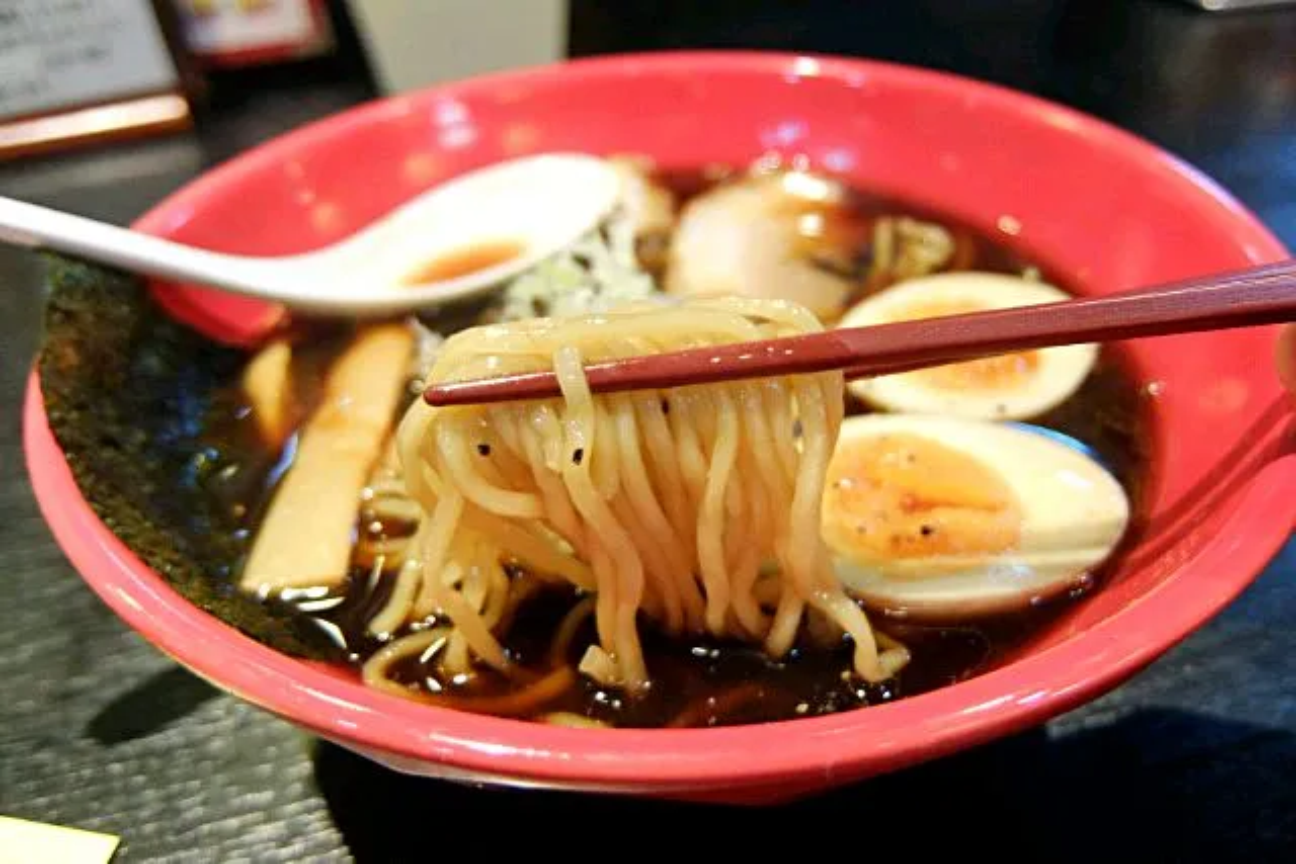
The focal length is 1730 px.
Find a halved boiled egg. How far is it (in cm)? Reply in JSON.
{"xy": [964, 516], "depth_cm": 29.9}
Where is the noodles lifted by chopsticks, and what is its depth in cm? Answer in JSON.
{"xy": [624, 496], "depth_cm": 26.5}
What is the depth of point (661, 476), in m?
0.266
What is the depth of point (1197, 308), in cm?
25.7
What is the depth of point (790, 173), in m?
0.405
